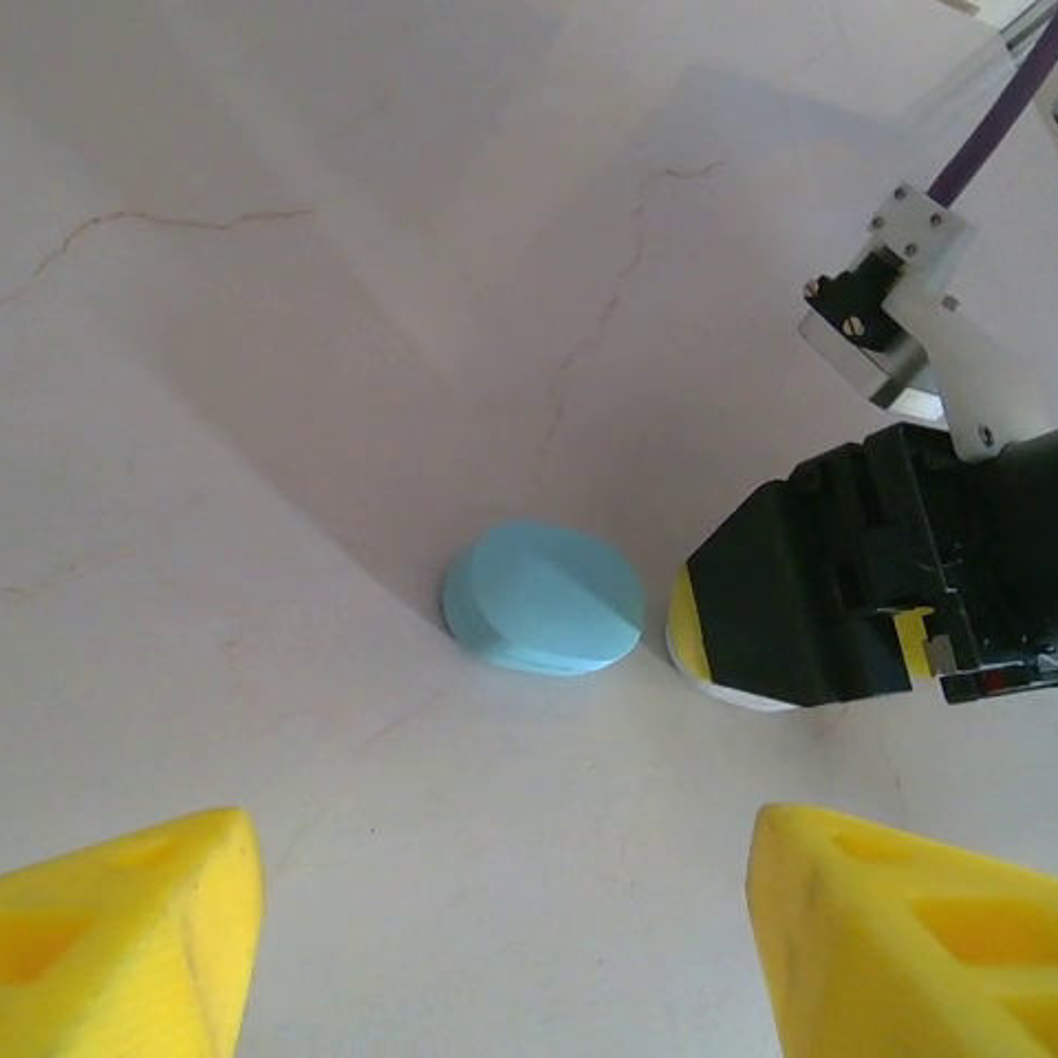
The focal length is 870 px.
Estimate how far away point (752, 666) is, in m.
0.248
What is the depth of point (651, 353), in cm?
34.3
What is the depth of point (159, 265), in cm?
25.1
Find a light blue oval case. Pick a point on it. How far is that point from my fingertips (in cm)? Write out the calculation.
Where the fingertips would meet: at (504, 850), depth ≈ 9.4 cm
Light blue oval case: at (545, 600), depth ≈ 24.3 cm
Ahead = object depth - fingertip depth = 24.3 - 9.4 = 14.9 cm
Right of the fingertips ≈ 1.4 cm
Down from the fingertips ≈ -1.5 cm
Straight-line distance = sqrt(ahead^2 + right^2 + down^2) = sqrt(14.9^2 + 1.4^2 + (-1.5)^2) = 15.0 cm
